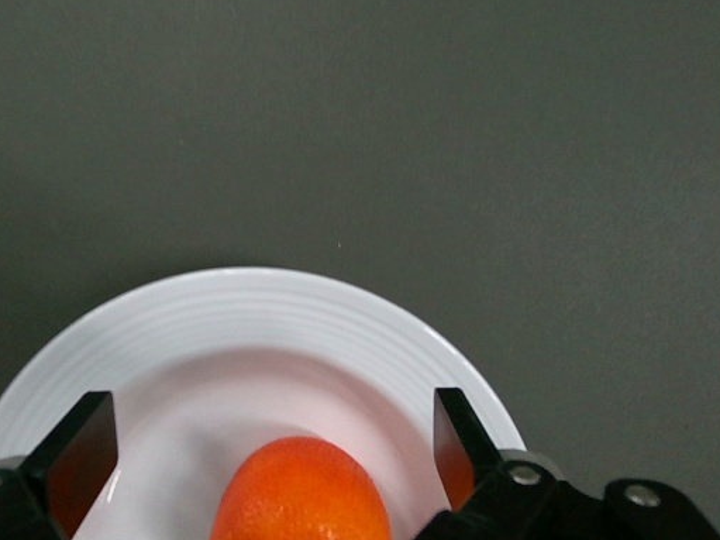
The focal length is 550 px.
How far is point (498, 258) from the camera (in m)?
0.24
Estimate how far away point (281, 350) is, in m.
0.21
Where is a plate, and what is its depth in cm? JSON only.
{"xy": [267, 326], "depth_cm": 20.4}
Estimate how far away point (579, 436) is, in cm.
23.5
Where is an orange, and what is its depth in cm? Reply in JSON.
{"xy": [300, 501], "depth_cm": 17.2}
